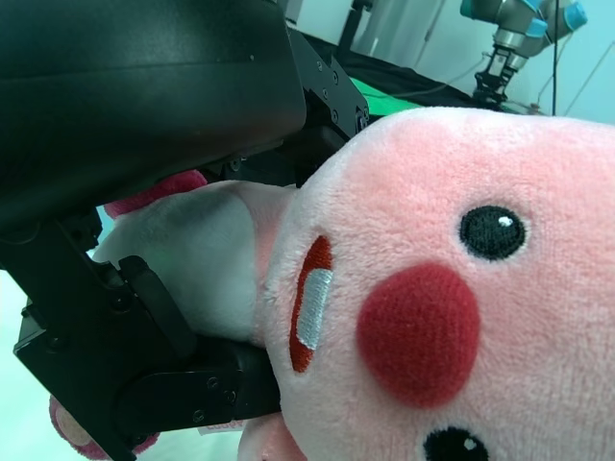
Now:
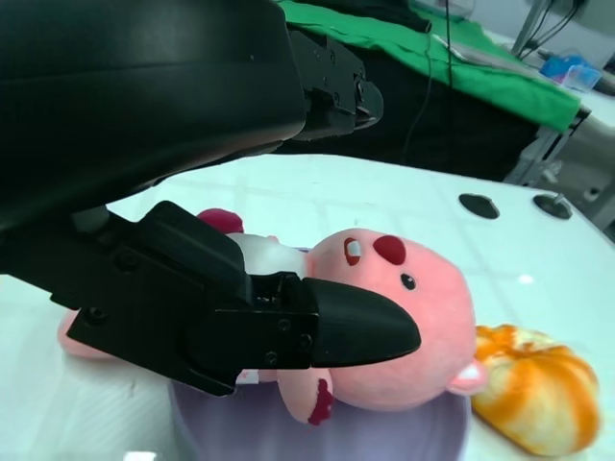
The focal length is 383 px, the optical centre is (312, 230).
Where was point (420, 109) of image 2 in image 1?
hidden
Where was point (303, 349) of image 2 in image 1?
on the gripper
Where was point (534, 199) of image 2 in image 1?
out of view
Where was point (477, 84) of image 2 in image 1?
hidden
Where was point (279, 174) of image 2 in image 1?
hidden
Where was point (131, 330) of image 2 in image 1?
on the gripper
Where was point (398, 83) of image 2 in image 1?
hidden
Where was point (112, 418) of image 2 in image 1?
out of view
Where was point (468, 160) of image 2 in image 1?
hidden
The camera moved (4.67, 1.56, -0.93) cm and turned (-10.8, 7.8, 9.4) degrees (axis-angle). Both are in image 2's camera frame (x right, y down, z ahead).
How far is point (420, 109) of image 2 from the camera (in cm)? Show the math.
Same point in image 1: hidden, so can't triangulate
Depth ≈ 76.8 cm
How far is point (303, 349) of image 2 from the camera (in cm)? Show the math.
Same point in image 1: it moves with the camera, so can't triangulate
Depth ≈ 11.0 cm
